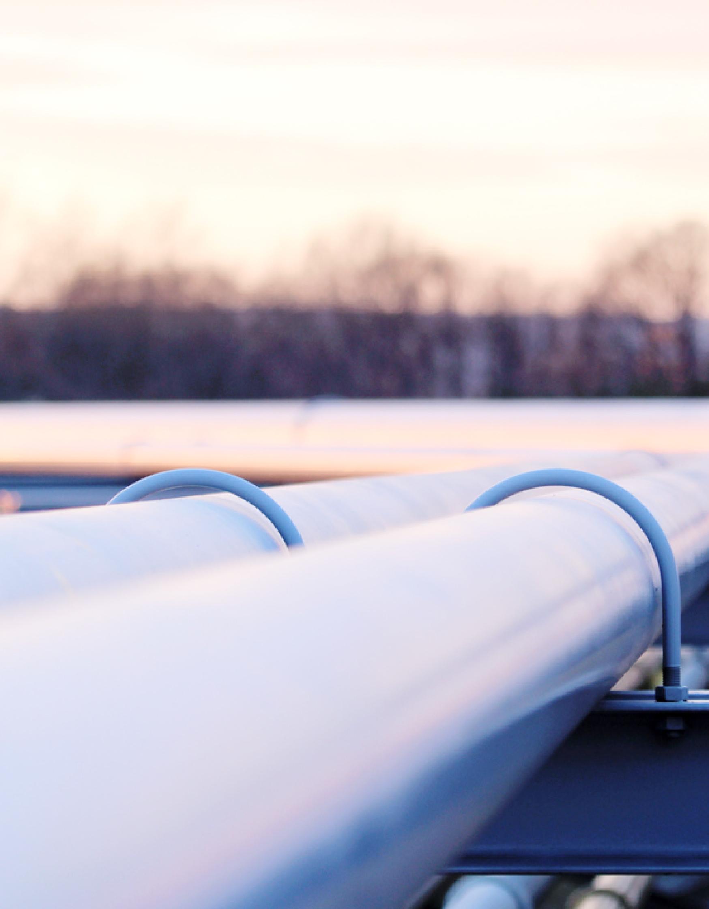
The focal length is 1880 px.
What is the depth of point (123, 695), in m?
0.876
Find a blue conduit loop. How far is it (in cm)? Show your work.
Location: (649, 531)
Edge pixels: (547, 469), (687, 698)
Size in the image = √((687 − 547)² + (698 − 469)²) = 268 px
Real size ≈ 23.0 cm
Distance from the camera = focal length × real size ÷ size in the image = 1880 × 23.0 ÷ 268 = 161.3 cm
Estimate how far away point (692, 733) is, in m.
1.652
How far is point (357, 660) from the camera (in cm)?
97.9
